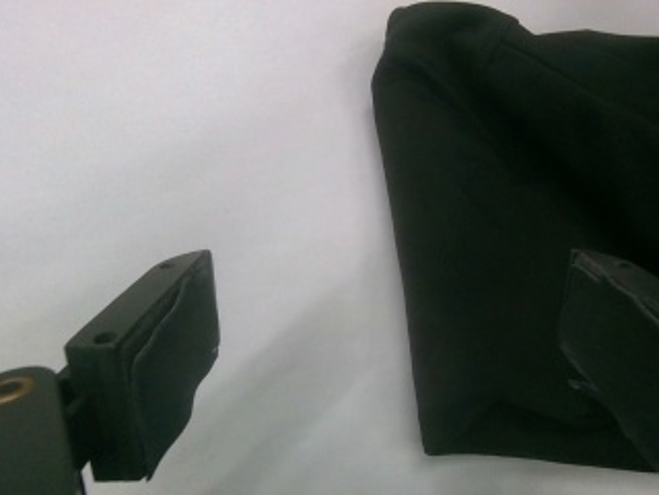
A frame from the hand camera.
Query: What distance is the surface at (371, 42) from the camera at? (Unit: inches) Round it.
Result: It's about 9in away.
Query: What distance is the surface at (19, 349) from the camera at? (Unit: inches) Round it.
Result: It's about 5in away.
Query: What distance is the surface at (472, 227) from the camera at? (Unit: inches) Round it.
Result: It's about 7in away.
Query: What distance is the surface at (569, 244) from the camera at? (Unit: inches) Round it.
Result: It's about 7in away.
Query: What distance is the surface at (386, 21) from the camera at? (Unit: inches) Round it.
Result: It's about 9in away.
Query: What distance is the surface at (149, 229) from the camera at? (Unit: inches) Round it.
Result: It's about 6in away.
